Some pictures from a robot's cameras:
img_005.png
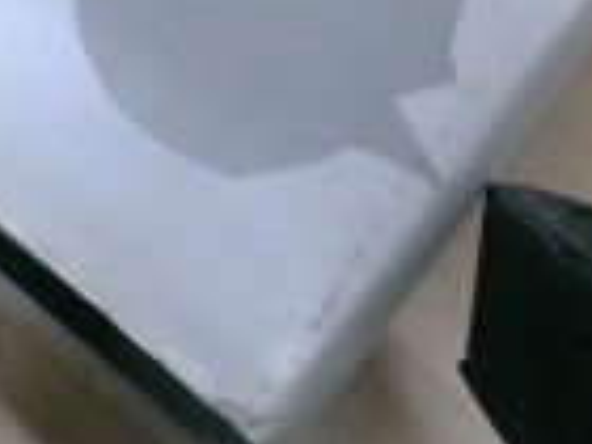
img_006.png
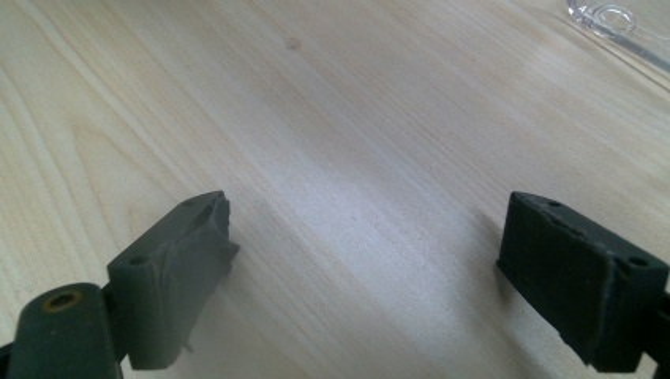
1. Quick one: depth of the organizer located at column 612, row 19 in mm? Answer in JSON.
{"answer_mm": 135}
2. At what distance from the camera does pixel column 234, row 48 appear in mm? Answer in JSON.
{"answer_mm": 133}
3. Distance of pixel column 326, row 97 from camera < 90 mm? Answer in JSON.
{"answer": false}
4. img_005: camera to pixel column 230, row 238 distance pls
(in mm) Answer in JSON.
{"answer_mm": 90}
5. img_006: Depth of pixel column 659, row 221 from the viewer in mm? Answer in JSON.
{"answer_mm": 106}
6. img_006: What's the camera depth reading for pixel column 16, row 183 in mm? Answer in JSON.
{"answer_mm": 112}
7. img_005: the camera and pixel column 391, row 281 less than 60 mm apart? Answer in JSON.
{"answer": false}
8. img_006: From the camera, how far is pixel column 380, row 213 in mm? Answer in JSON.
{"answer_mm": 107}
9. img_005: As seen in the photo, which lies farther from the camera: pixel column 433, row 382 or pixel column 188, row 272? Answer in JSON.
{"answer": "pixel column 433, row 382"}
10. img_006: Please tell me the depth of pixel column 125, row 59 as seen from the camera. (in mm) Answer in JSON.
{"answer_mm": 131}
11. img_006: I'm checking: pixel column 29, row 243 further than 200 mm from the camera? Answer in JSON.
{"answer": false}
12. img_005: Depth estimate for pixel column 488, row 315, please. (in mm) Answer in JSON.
{"answer_mm": 98}
